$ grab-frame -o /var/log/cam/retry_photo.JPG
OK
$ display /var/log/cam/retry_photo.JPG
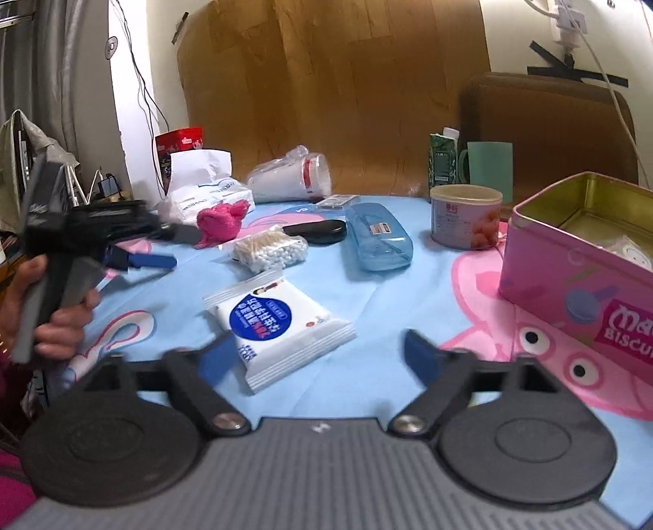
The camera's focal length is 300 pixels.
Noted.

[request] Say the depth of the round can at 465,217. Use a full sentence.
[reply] Along the camera's viewing axis, the round can at 465,217 is 11.2 inches out.
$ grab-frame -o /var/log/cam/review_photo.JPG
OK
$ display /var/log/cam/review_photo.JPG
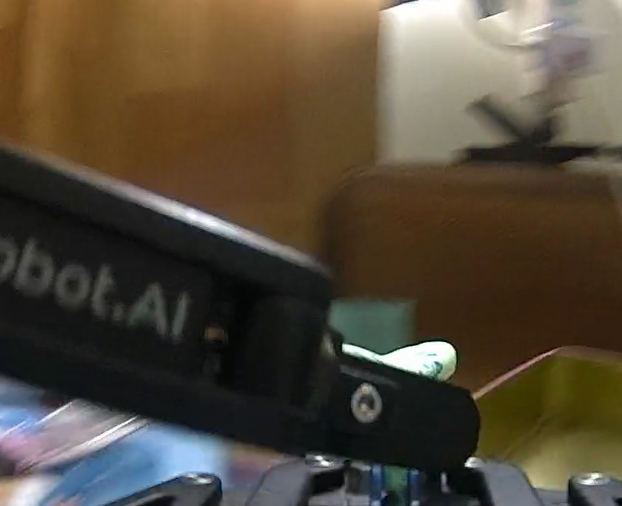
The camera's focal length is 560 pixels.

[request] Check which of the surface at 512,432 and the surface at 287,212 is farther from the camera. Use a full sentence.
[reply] Between the surface at 287,212 and the surface at 512,432, the one that lies farther from the camera is the surface at 287,212.
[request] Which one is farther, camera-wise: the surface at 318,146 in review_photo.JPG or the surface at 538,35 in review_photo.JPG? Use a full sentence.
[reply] Of the surface at 318,146 in review_photo.JPG and the surface at 538,35 in review_photo.JPG, the more remote from the camera is the surface at 318,146 in review_photo.JPG.
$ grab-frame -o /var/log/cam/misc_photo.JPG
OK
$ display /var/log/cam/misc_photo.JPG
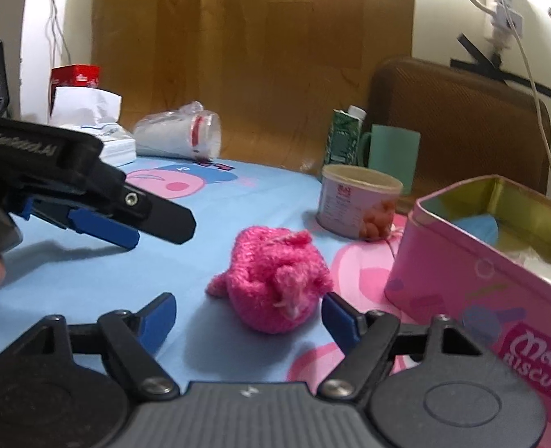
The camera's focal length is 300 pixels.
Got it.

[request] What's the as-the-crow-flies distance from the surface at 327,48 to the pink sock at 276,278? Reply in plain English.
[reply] Straight-line distance, the surface at 327,48 to the pink sock at 276,278: 19.2 inches.
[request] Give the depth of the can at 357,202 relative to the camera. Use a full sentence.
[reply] The z-distance from the camera to the can at 357,202 is 10.8 inches.
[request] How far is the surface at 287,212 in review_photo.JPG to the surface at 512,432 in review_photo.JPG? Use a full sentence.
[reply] The vector from the surface at 287,212 in review_photo.JPG to the surface at 512,432 in review_photo.JPG has a length of 12.2 inches.
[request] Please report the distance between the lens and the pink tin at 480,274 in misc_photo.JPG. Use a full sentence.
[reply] From the lens, the pink tin at 480,274 in misc_photo.JPG is about 5.6 inches away.
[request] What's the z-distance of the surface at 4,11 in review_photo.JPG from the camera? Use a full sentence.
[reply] The camera's distance to the surface at 4,11 in review_photo.JPG comes out to 23.8 inches.
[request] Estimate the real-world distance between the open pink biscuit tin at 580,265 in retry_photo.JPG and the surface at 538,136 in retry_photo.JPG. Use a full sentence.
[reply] In the real scene, the open pink biscuit tin at 580,265 in retry_photo.JPG and the surface at 538,136 in retry_photo.JPG are separated by 15.4 inches, point to point.
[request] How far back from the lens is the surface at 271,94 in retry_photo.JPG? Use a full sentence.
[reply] The camera's distance to the surface at 271,94 in retry_photo.JPG comes out to 24.2 inches.
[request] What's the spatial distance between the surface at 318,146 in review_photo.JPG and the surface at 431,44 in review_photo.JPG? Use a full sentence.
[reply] Going straight from the surface at 318,146 in review_photo.JPG to the surface at 431,44 in review_photo.JPG covers 6.1 inches.
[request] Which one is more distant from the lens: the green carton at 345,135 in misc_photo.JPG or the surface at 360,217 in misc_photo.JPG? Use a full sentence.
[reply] Of the pair the green carton at 345,135 in misc_photo.JPG and the surface at 360,217 in misc_photo.JPG, the one farther out is the green carton at 345,135 in misc_photo.JPG.
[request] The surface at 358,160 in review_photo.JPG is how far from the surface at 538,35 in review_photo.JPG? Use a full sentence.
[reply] The segment joining the surface at 538,35 in review_photo.JPG and the surface at 358,160 in review_photo.JPG has a length of 8.4 inches.
